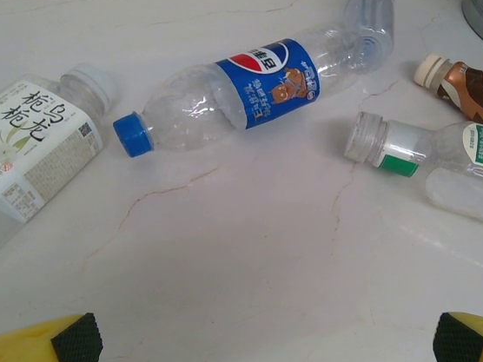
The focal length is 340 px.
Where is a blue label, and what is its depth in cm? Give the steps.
Location: (274, 77)
Edges: (258, 48), (287, 112)
Span in the image = sqrt((287 - 258)^2 + (112 - 48)^2) = 70 px
Physical span ≈ 5.8 cm
Depth = focal length * physical span / span in the image = 340 * 5.8 / 70 = 28.2 cm
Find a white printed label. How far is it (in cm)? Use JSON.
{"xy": [39, 139], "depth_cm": 22.4}
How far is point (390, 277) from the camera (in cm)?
25.3
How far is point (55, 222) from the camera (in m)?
0.25
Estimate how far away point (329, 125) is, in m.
0.33
